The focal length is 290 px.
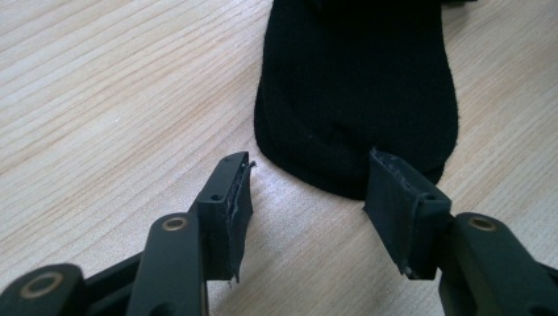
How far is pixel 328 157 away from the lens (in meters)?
0.10

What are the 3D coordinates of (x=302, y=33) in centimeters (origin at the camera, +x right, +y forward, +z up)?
(1.0, 12.9, 5.6)

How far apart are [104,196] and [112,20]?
9.5 cm

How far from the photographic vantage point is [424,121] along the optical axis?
4.24 inches

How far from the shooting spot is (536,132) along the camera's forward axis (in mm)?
124

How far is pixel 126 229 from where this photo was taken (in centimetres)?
10.8

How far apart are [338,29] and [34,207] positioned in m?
0.15

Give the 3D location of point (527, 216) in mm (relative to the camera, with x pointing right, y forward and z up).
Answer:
(96, 110, -23)

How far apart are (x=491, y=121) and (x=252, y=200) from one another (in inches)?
4.36

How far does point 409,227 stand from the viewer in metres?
0.07

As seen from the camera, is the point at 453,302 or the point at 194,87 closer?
the point at 453,302

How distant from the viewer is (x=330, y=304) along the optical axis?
0.10 m

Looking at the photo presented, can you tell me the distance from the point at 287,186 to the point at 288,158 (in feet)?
0.04

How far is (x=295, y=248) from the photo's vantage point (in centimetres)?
10.6

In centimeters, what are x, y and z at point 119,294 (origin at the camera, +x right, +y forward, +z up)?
(-3.4, 6.1, -2.9)

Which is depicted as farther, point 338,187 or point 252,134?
point 252,134

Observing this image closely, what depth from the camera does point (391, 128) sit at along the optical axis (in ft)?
0.34

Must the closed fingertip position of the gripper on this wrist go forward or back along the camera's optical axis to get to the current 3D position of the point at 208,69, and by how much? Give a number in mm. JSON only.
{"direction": "forward", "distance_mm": 23}

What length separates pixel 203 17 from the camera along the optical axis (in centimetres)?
14.8

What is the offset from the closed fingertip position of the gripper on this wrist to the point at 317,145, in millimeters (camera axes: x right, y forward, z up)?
(4, -14, 12)

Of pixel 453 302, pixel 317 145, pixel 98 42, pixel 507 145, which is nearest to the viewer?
pixel 453 302

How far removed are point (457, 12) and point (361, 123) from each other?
102mm

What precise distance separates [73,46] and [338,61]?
0.429ft

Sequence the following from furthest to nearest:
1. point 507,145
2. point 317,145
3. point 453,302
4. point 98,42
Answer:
1. point 98,42
2. point 507,145
3. point 317,145
4. point 453,302

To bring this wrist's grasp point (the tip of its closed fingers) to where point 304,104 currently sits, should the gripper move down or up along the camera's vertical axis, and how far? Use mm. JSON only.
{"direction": "up", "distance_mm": 28}

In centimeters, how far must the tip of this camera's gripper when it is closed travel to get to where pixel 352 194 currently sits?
2.1

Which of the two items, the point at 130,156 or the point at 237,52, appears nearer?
the point at 130,156
